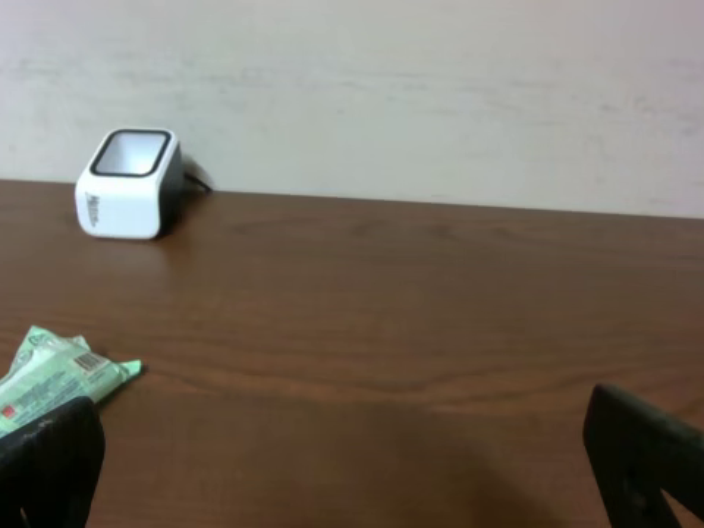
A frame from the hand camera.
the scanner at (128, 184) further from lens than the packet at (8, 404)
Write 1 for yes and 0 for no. 1
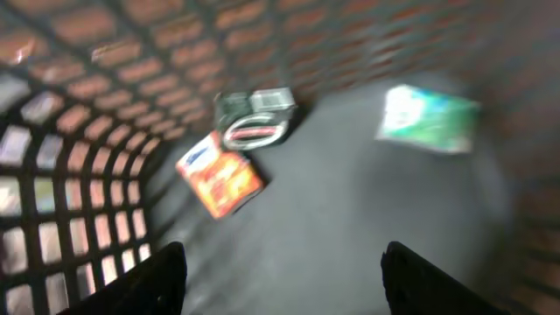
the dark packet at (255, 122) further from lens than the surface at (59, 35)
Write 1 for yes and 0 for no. 1
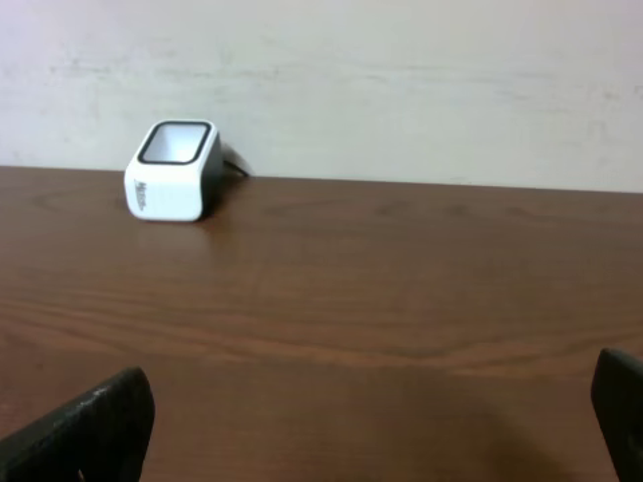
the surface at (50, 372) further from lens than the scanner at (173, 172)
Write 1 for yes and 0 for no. 0
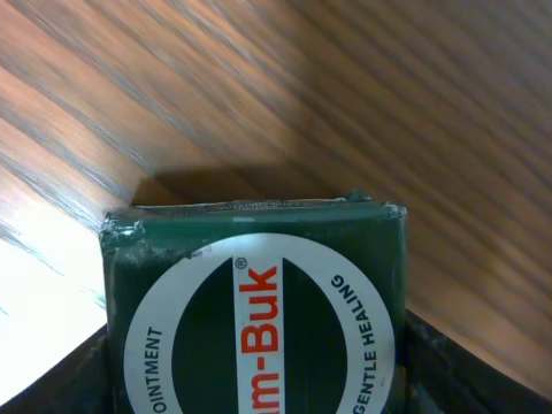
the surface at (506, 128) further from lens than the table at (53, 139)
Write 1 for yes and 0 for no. 1
